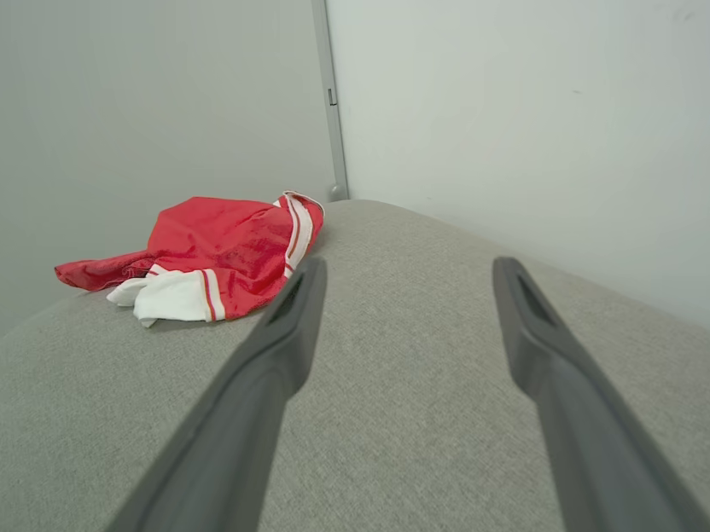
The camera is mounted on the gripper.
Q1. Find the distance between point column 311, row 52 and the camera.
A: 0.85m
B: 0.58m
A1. A

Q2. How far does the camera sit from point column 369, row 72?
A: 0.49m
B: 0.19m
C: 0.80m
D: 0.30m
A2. C

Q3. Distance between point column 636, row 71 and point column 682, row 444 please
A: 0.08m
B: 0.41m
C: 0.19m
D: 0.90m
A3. B

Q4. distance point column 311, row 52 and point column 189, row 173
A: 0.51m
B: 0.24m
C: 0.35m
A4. C

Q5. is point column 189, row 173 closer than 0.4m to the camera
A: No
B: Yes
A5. A

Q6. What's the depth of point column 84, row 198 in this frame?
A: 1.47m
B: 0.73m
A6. B

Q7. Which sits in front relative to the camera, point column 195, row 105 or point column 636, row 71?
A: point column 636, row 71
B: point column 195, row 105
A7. A

